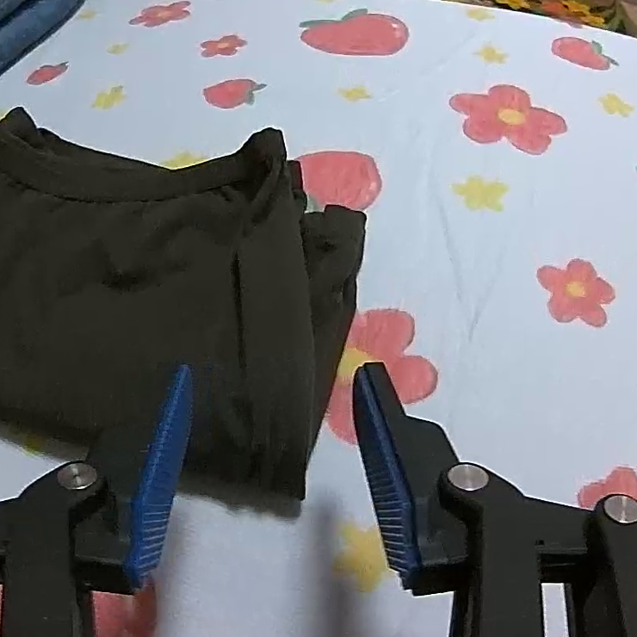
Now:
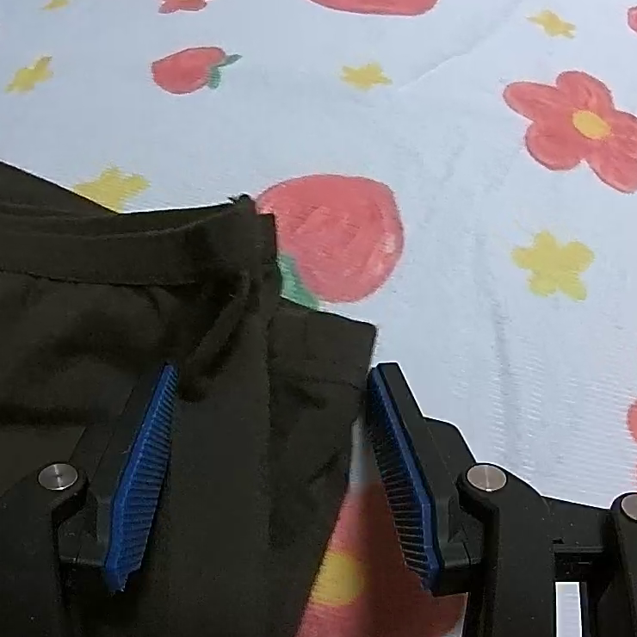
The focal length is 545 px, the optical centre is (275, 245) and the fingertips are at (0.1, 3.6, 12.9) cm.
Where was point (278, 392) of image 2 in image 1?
[308, 242]
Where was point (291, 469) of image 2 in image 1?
[320, 285]
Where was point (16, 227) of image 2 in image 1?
[130, 176]
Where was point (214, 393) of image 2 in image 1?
[262, 232]
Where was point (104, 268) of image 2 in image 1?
[191, 184]
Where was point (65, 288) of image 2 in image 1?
[167, 210]
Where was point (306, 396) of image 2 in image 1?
[327, 245]
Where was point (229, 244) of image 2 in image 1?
[266, 144]
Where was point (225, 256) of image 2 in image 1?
[264, 150]
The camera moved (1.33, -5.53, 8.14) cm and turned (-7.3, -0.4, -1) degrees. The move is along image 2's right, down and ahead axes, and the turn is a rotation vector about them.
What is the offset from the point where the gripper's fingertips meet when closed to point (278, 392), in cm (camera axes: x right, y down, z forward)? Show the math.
Same point in image 1: (308, 242)
Lens distortion: small
Without the rotation = (308, 242) rotated by (7.3, 0.4, 1) degrees = (313, 173)
Parallax in y = 173 - 392 = -219 px
Pixels from centre = 173 - 245 = -72 px
Depth = (focal length * move down - pixels from centre * move ahead) / parallax = (545 * (-5.53) - (-72) * 8.14) / (-219) = (-3013.85 - (-586.08)) / (-219) = -2427.77 / (-219) = 11.1 cm
Right of the camera = (x - centre x) * depth / focal length = (278 - 275) * 11.1 / 545 = 0.1 cm
Down from the camera = (y - centre y) * depth / focal length = (392 - 245) * 11.1 / 545 = 3.0 cm
Offset = (right, down, depth) - fingertips = (0.1, 3.0, 11.1) - (0.1, 3.6, 12.9) = (0.0, -0.6, -1.8) cm
Between the fingers? maybe
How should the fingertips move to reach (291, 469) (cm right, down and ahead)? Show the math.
Same point in image 1: (320, 285)
Lens distortion: large, but it has little effect on this depth
Without the rotation = (320, 285) rotated by (7.3, 0.4, 1) degrees = (324, 216)
Parallax in y = 216 - 469 = -253 px
Pixels from centre = 216 - 245 = -29 px
Depth = (focal length * move down - pixels from centre * move ahead) / parallax = (545 * (-5.53) - (-29) * 8.14) / (-253) = (-3013.85 - (-236.06)) / (-253) = -2777.79 / (-253) = 11.0 cm
Right of the camera: about 0.3 cm
Down from the camera: about 4.8 cm
Offset = (right, down, depth) - fingertips = (0.3, 4.8, 11.0) - (0.1, 3.6, 12.9) = (0.2, 1.2, -1.9) cm
Between the fingers? yes
